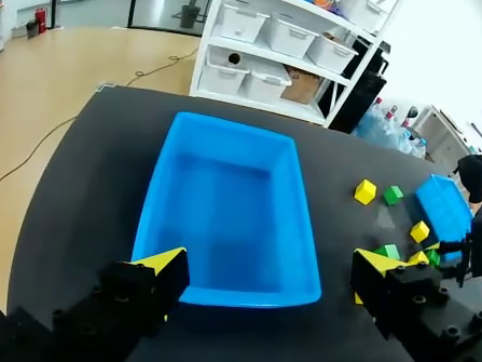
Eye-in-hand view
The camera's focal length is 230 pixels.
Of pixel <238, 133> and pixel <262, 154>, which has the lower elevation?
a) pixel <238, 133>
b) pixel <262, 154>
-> b
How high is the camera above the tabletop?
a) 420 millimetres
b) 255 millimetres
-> b
